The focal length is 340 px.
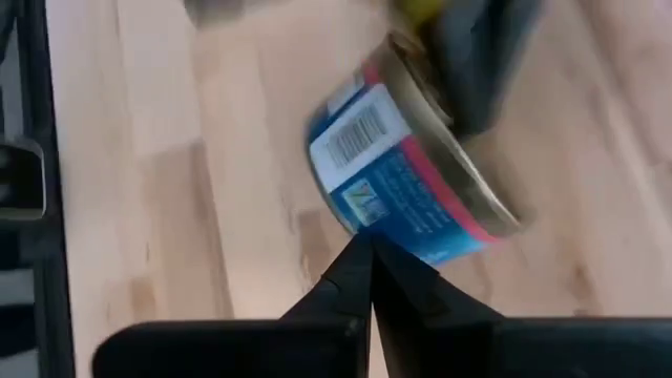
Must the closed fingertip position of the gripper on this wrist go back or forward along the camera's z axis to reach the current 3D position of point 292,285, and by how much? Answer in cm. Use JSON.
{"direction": "forward", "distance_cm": 6.6}

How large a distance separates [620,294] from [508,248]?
0.053 metres

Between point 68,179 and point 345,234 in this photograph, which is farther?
point 68,179

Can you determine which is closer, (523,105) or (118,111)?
(523,105)

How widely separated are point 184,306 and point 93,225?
0.073 m

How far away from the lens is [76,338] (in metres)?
0.184

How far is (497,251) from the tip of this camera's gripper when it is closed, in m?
0.087

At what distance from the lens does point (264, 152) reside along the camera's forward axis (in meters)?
0.188

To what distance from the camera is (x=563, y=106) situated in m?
0.173

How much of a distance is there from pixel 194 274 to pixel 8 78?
17.8 centimetres

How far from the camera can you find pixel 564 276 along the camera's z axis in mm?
160

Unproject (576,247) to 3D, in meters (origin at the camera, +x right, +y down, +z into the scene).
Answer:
(0.112, 0.027, 0.162)

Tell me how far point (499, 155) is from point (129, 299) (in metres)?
0.211

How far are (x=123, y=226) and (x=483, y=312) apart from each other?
0.653ft

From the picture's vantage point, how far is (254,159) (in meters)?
0.188

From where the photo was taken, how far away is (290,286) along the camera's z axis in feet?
0.575

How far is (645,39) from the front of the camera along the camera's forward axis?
17.3cm

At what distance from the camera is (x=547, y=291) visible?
0.526 ft

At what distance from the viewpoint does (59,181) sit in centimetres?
20.1

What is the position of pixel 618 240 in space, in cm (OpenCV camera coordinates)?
(13.1, 2.4, 16.0)

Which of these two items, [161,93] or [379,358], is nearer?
[379,358]

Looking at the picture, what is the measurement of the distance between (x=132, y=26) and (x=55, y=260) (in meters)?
0.148

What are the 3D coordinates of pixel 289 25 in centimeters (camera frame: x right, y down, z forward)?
(-3.2, -9.6, 19.9)

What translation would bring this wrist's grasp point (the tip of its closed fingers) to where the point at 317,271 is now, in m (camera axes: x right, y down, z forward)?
(-0.024, 0.023, 0.066)

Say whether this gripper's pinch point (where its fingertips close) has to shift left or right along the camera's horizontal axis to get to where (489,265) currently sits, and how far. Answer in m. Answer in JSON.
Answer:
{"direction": "right", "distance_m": 0.061}
